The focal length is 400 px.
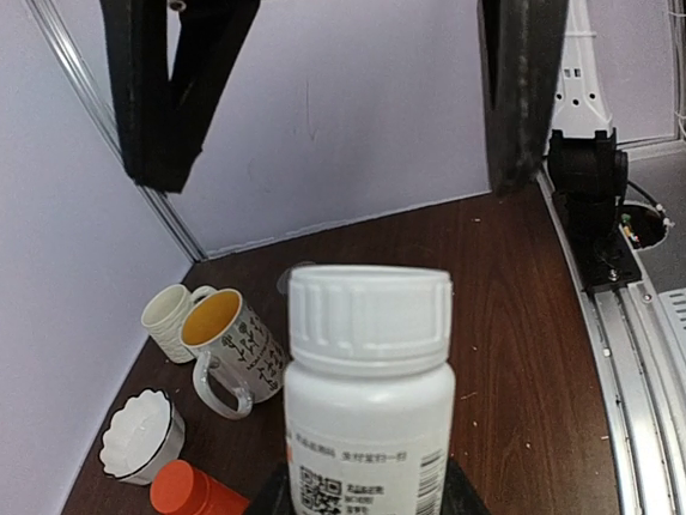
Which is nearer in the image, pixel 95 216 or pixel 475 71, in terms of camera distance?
pixel 475 71

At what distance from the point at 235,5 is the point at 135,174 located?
0.06 m

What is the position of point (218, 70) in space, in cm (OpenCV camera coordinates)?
(-3.2, -4.8, 9.3)

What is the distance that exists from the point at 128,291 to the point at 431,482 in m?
0.78

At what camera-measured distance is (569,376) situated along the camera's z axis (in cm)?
32.4

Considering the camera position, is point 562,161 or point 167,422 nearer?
point 562,161

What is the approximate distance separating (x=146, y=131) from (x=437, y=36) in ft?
1.89

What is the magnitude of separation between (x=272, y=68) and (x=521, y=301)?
0.51 meters

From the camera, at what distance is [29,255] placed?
527 mm

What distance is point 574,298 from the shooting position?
0.39m

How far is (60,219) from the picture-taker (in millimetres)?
596

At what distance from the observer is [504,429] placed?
1.036 feet

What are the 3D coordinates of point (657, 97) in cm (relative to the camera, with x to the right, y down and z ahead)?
(50.3, -26.5, 47.6)

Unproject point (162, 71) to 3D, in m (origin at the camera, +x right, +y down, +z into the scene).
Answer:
(-0.036, -0.037, 0.069)

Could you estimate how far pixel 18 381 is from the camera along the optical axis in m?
0.46

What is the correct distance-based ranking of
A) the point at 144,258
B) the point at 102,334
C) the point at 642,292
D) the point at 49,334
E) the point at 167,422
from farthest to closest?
the point at 144,258
the point at 102,334
the point at 49,334
the point at 167,422
the point at 642,292

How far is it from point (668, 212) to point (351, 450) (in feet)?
1.81

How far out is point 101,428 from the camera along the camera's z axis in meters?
0.54

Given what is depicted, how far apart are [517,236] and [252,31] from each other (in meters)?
0.51

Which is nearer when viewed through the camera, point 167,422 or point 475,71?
point 167,422

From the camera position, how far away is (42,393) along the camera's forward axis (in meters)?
0.49

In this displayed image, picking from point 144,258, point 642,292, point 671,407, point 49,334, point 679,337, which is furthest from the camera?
point 144,258

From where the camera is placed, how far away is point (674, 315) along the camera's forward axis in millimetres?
306
